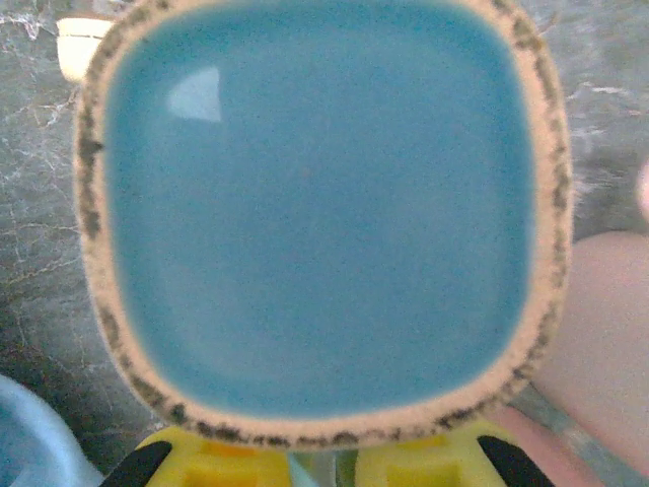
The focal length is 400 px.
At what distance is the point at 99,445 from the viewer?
0.169 meters

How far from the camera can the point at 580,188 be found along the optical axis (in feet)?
0.518

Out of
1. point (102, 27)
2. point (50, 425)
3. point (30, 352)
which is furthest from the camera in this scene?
point (30, 352)

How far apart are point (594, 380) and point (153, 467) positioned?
12.8 cm

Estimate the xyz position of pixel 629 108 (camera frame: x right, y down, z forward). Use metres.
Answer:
(0.121, -0.053, 0.155)

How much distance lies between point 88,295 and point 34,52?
96mm

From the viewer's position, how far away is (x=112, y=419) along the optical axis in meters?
0.168

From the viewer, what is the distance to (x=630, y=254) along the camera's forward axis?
133 millimetres

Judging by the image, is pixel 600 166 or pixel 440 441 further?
pixel 600 166

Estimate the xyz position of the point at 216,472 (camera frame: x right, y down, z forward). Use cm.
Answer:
(-1.5, 3.3, 5.8)

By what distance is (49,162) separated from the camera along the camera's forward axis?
0.156m

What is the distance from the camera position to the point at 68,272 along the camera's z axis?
6.33 inches

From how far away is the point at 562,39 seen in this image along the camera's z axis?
5.97 inches

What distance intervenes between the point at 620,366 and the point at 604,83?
4.28 inches

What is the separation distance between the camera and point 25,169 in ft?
0.513

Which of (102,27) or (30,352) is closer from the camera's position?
(102,27)

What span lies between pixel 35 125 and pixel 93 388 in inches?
4.28

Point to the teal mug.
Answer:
[315,203]
